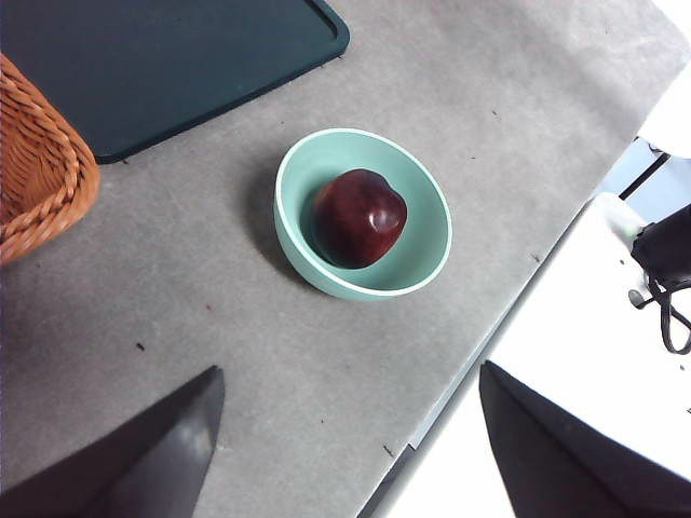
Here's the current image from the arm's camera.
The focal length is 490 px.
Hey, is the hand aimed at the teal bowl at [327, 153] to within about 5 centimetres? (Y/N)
Y
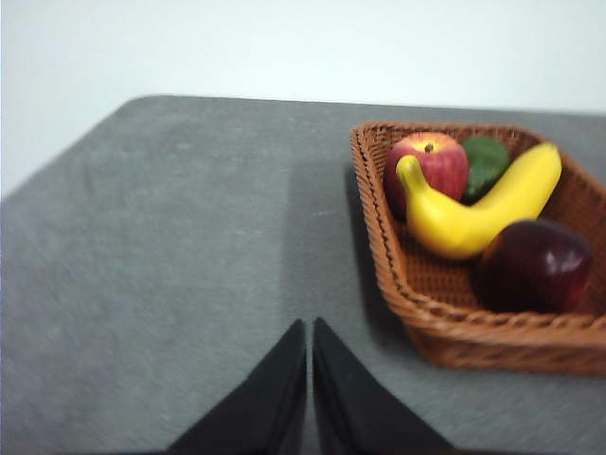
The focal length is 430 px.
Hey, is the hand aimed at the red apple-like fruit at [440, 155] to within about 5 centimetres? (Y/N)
N
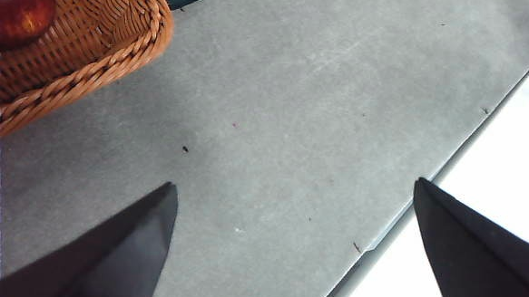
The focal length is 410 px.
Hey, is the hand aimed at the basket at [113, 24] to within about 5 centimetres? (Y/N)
N
